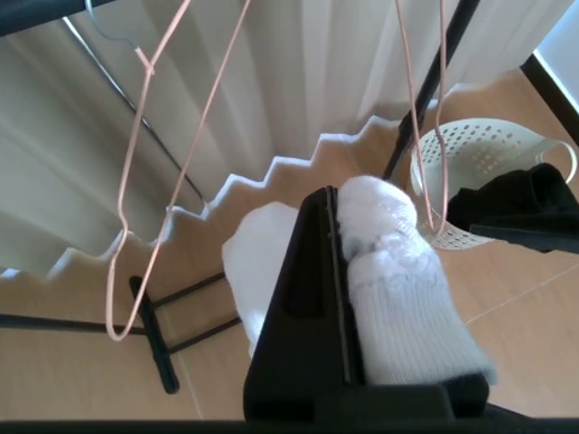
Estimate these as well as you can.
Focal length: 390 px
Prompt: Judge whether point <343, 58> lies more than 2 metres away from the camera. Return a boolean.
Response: false

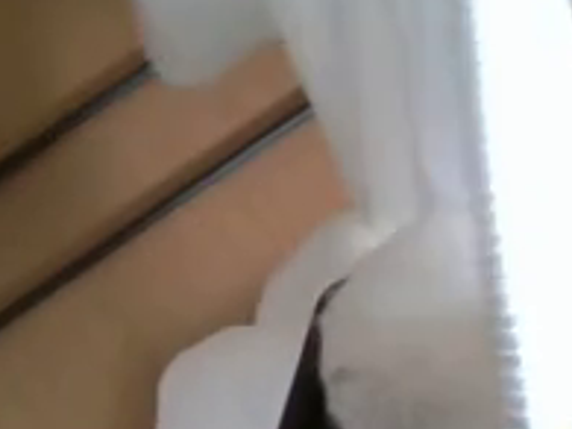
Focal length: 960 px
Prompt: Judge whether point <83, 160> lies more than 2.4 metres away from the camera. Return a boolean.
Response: false

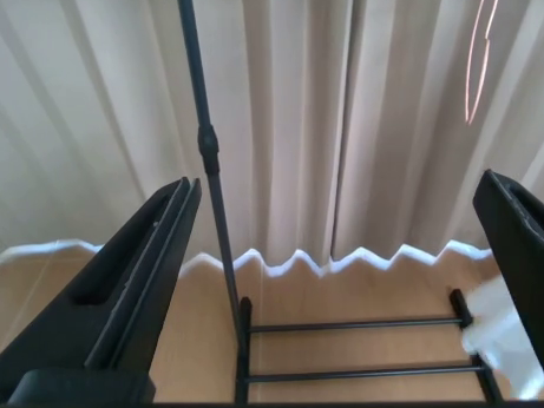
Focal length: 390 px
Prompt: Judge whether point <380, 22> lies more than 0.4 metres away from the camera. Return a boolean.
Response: true

